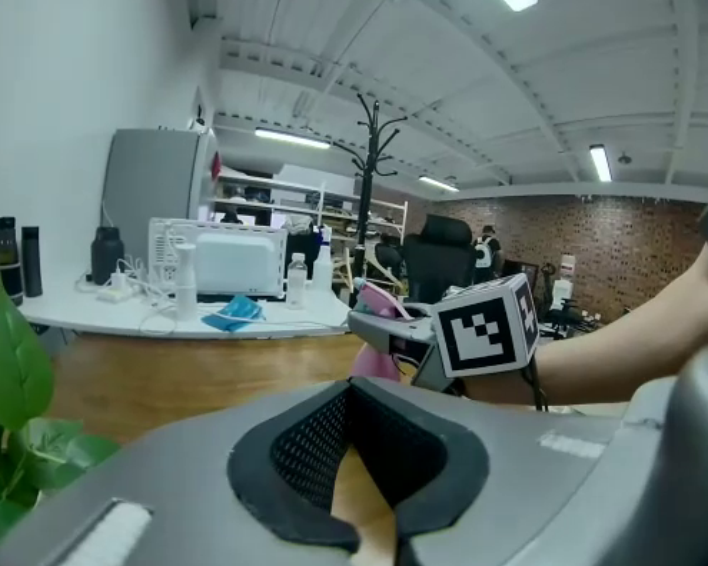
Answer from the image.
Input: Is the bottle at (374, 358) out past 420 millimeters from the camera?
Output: no
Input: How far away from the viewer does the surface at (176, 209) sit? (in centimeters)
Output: 82.2 centimeters
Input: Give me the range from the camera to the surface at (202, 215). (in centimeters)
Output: 97.4 centimeters
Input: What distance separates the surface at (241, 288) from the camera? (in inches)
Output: 25.7 inches
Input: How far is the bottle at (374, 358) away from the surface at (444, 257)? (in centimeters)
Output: 112.6 centimeters
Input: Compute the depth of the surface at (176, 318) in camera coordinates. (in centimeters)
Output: 45.1 centimeters
